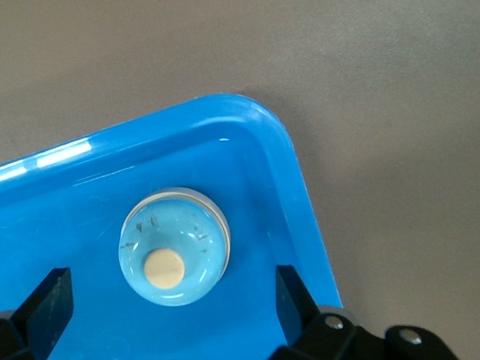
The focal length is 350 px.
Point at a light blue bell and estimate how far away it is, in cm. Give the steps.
Location: (174, 246)
Opposite edges: (132, 288), (215, 205)
Size in pixels = sqrt((215 - 132)**2 + (288 - 205)**2) = 117 px
Actual size ~ 6.2 cm
Distance = focal length * actual size / size in pixels = 350 * 6.2 / 117 = 18.5 cm
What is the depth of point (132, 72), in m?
0.206
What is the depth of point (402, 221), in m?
0.195
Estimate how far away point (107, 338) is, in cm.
21.9
